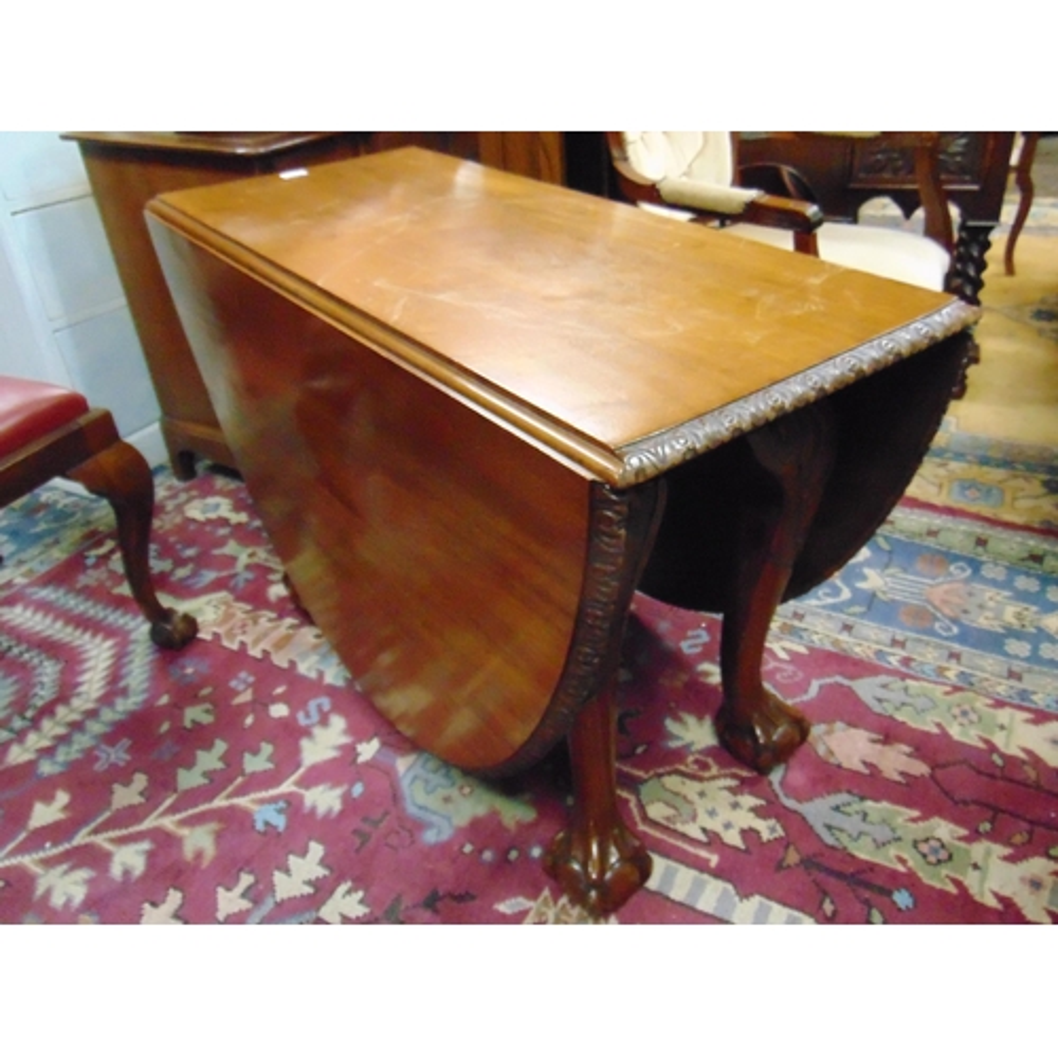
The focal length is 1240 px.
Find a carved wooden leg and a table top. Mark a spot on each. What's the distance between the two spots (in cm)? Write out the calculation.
Carved wooden leg: at (595, 735), depth: about 191.1 cm
Table top: at (561, 301), depth: about 184.5 cm
Gap in the image plane: about 65.9 cm
Depth gap = 191.1 - 184.5 = 6.6 cm
Straight-line distance = sqrt(gap in the image plane^2 + depth gap^2) = sqrt(65.9^2 + 6.6^2) = 66.2 cm
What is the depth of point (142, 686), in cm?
261.0
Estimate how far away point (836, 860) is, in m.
2.131
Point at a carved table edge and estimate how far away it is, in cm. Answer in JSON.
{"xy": [788, 396], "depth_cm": 159.1}
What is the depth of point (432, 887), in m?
2.120
